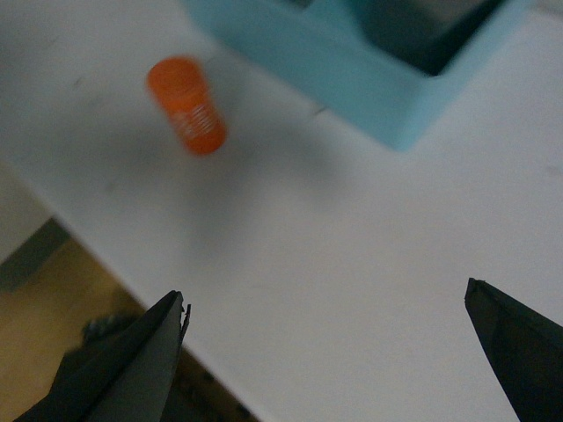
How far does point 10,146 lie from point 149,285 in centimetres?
24.9

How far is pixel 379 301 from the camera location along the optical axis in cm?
28.2

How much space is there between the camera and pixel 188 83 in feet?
0.924

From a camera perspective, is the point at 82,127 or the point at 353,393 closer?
the point at 353,393

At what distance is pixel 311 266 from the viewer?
29.9 cm

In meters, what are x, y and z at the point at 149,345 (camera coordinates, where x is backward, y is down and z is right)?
(-0.079, 0.030, -0.030)

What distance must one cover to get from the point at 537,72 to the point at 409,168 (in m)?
0.174

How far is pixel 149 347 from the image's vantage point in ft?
0.260

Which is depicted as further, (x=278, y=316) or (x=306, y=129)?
(x=306, y=129)

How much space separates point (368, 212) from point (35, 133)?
376 millimetres

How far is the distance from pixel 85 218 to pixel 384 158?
29.6 cm

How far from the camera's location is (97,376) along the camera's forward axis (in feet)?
0.221

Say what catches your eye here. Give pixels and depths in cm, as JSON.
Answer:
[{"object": "cylinder", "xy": [186, 105], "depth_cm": 28.3}]

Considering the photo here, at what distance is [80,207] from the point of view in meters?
0.348

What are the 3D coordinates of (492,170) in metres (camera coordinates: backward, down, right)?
(-0.314, -0.041, 0.190)

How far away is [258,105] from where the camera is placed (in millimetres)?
371

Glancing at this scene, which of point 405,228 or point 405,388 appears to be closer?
point 405,388

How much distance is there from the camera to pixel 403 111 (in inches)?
10.15
